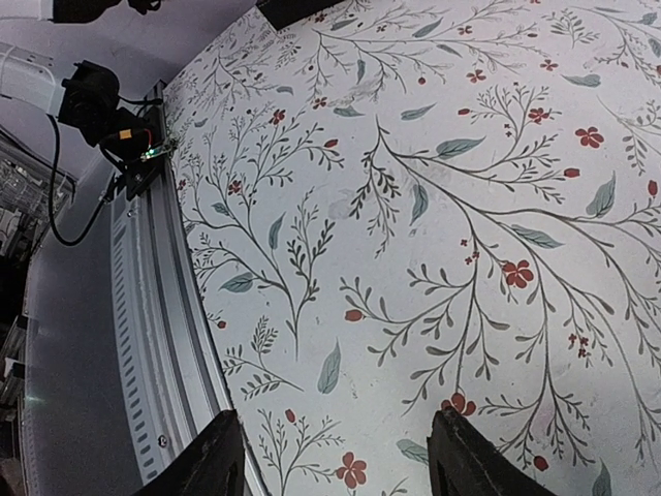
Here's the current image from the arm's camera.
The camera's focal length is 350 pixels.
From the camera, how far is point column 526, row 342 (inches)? I'd say 5.6 in.
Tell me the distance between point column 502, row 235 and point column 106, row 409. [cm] Looks like 37.1 cm.
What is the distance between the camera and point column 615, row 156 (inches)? The depth is 5.8 in.
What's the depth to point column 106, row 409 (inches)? That's 10.8 in.
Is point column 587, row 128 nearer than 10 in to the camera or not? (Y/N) Y
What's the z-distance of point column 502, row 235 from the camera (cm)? Depth: 16.9 cm.
